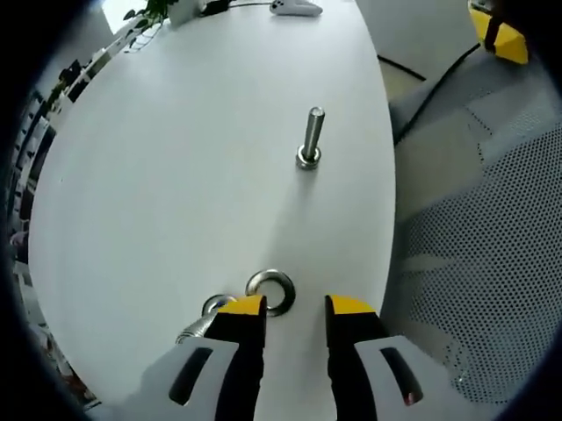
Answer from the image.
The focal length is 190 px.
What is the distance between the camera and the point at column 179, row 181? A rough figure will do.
Approximately 15cm.

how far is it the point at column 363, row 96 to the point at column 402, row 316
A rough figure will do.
Approximately 26cm.

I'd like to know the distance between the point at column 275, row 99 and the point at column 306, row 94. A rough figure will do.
Approximately 4cm.

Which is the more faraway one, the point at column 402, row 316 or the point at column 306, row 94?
The point at column 306, row 94.

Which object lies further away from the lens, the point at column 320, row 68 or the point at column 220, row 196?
The point at column 320, row 68.

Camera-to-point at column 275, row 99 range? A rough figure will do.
Approximately 18cm.

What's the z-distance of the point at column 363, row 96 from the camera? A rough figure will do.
Approximately 19cm.

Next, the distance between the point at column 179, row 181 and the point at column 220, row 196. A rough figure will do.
Approximately 5cm.

